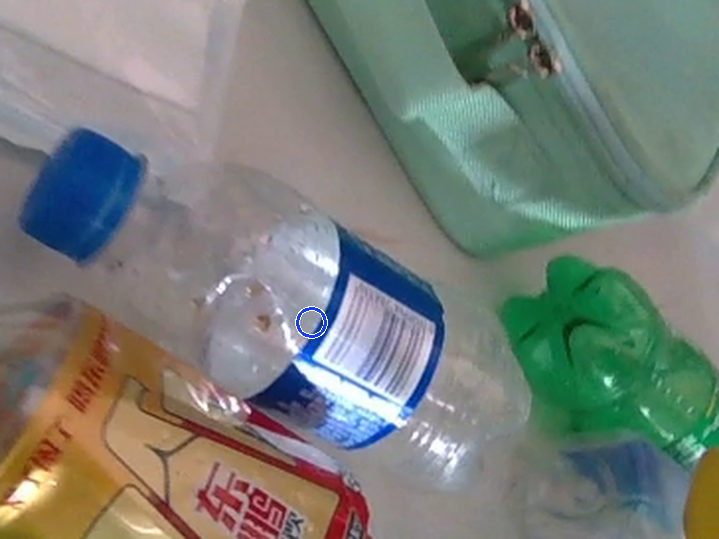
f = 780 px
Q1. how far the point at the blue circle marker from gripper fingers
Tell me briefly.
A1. About 4.0in from the point at the blue circle marker.

